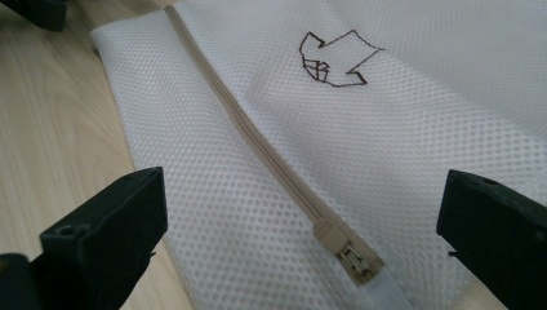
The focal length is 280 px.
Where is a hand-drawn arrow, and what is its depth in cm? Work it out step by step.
Position in the image: (333, 60)
Edge pixels: (303, 60), (370, 56)
Size in pixels = √((370 − 303)² + (60 − 56)²) = 67 px
Physical size ≈ 5.0 cm
Distance = focal length × physical size ÷ size in pixels = 280 × 5.0 ÷ 67 = 20.9 cm
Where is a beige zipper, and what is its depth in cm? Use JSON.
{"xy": [359, 260], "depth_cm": 12.2}
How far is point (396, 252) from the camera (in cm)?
13.3
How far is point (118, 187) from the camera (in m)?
0.075
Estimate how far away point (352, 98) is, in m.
0.190
